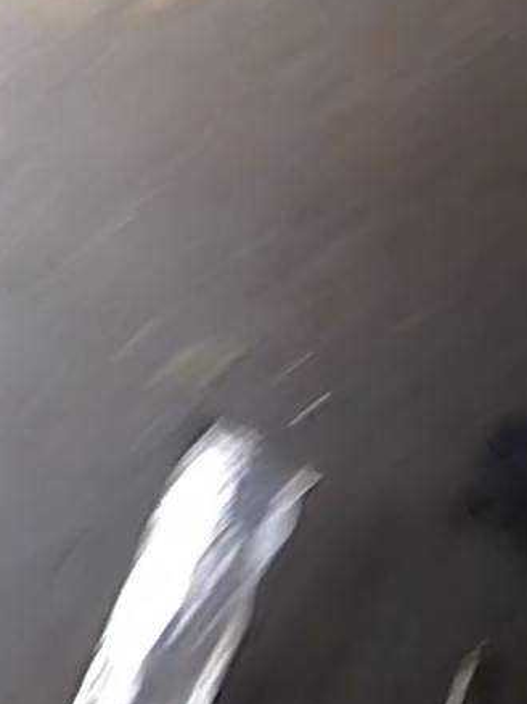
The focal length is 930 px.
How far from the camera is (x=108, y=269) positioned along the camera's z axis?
3.021 ft

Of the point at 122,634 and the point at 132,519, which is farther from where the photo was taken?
the point at 132,519

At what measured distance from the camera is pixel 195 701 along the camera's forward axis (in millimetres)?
739

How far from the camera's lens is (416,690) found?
749 millimetres

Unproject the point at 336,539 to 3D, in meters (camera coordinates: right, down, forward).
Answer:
(0.062, 0.159, 0.786)

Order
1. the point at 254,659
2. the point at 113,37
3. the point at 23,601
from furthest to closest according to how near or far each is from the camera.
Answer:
the point at 113,37
the point at 23,601
the point at 254,659

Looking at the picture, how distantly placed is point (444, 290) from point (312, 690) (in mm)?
345

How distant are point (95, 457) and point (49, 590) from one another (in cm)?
12.3

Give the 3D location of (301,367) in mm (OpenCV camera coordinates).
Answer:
(34, 14, 821)

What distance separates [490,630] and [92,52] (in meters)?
0.70

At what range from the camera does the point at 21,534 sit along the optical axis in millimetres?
851

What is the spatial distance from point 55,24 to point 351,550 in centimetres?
65.2

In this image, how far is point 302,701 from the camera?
0.74 meters

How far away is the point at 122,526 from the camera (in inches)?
33.51

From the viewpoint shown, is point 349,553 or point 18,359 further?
point 18,359

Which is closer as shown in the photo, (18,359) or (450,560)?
(450,560)

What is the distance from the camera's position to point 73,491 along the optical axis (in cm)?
86.4

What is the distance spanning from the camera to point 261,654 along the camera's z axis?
0.75 m

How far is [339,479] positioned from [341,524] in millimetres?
38

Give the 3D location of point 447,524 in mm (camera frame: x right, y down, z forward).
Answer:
(157, 147, 781)

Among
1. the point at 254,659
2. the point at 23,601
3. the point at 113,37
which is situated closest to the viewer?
the point at 254,659

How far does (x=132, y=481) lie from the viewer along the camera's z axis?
86.4cm

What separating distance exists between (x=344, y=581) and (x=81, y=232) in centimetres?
42.8
